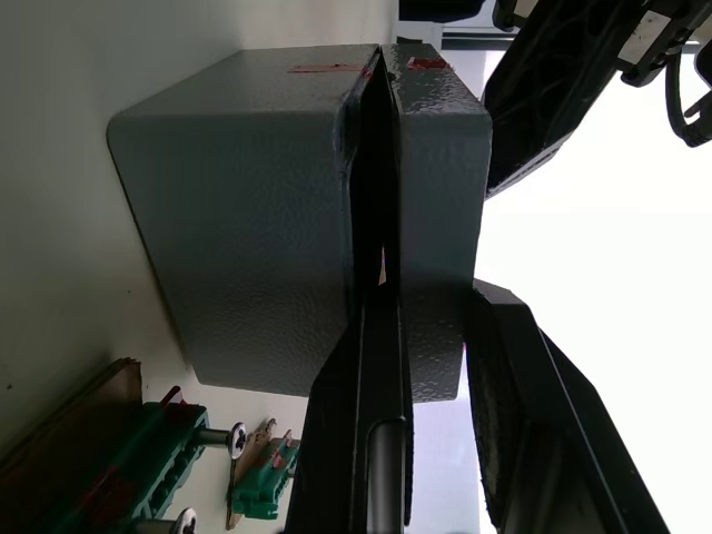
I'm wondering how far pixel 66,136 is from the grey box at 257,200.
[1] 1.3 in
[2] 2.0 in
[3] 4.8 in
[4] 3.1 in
[1] 1.3 in
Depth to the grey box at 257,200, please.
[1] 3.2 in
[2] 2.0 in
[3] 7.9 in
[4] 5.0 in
[1] 3.2 in
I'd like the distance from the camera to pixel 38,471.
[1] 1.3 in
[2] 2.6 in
[2] 2.6 in
